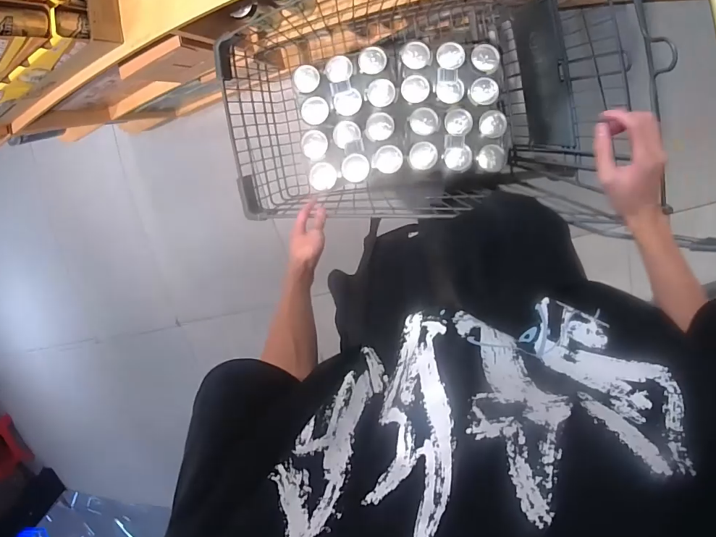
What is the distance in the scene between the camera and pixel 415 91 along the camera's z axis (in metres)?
0.770

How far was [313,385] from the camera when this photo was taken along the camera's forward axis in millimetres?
374

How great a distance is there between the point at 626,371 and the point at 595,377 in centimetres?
2.6

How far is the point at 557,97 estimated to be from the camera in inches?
25.41

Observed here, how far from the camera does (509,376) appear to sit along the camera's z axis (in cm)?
30.5

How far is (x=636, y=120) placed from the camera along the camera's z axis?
373 millimetres

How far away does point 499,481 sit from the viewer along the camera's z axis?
0.216m

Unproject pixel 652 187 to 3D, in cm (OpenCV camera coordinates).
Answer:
(32.4, -8.8, 40.7)

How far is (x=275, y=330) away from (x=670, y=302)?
1.505ft

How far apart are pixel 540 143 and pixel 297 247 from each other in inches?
18.05

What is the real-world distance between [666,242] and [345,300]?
0.415 m

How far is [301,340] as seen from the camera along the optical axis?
1.757 feet

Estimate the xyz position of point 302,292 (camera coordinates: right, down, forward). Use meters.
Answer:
(-0.077, 0.033, 0.618)

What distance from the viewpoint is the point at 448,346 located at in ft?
1.101

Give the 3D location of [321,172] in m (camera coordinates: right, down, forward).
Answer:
(-0.072, -0.184, 0.841)

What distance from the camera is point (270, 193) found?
918mm
